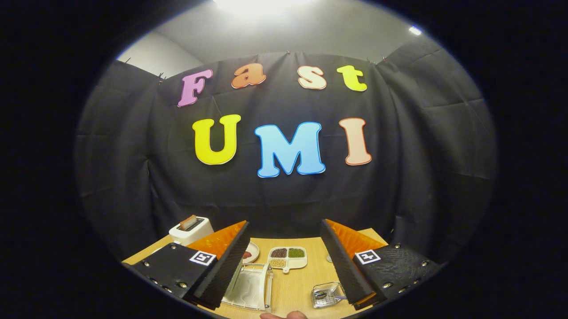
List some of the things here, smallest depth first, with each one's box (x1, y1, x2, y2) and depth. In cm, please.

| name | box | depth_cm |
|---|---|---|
| white divided plate | [267, 247, 308, 273] | 42.8 |
| bread slice | [180, 215, 197, 230] | 43.4 |
| white toaster | [169, 216, 214, 246] | 47.4 |
| white divided plate | [242, 242, 260, 263] | 53.1 |
| orange letter A | [232, 63, 266, 89] | 69.7 |
| yellow letter U | [192, 114, 241, 165] | 70.4 |
| blue letter M | [255, 122, 325, 178] | 71.2 |
| pink letter I | [339, 118, 372, 166] | 71.5 |

